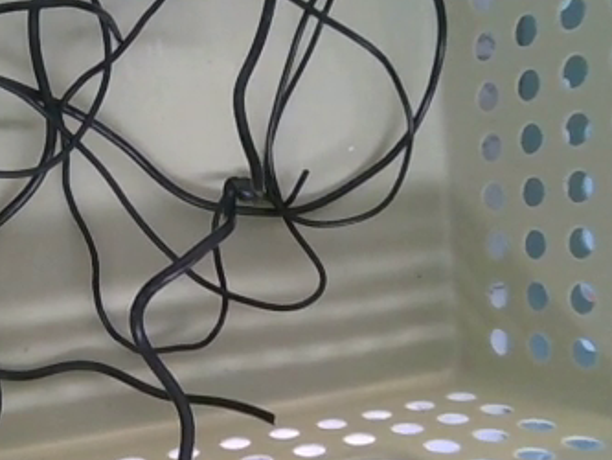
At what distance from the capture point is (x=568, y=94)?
20.3cm

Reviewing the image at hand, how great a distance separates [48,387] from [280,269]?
76 mm

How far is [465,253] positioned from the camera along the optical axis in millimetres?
237

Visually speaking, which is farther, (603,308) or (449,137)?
(449,137)

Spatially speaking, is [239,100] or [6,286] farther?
[239,100]

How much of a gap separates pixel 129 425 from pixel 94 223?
0.059 metres

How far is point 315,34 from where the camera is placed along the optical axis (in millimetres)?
223

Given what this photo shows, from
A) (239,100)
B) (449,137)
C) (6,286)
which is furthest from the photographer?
(449,137)

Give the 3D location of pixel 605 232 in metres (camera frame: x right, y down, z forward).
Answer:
(0.075, 0.001, 0.194)

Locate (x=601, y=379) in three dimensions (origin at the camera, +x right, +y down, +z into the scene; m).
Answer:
(0.076, 0.039, 0.194)

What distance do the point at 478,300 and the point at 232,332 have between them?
79 millimetres

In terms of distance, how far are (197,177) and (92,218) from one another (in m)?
0.032

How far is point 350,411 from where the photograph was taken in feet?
0.700

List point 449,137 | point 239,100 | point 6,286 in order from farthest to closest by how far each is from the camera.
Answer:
point 449,137 → point 239,100 → point 6,286

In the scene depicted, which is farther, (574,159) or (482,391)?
(482,391)

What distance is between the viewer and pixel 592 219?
0.197 m

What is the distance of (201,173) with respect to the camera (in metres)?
0.207

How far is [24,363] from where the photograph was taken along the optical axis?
18.5 centimetres

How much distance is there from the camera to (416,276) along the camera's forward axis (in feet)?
0.782

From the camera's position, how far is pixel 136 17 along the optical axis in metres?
0.200

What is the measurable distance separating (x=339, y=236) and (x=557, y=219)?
61mm

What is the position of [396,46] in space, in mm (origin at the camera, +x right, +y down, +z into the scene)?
(27, -56, 234)
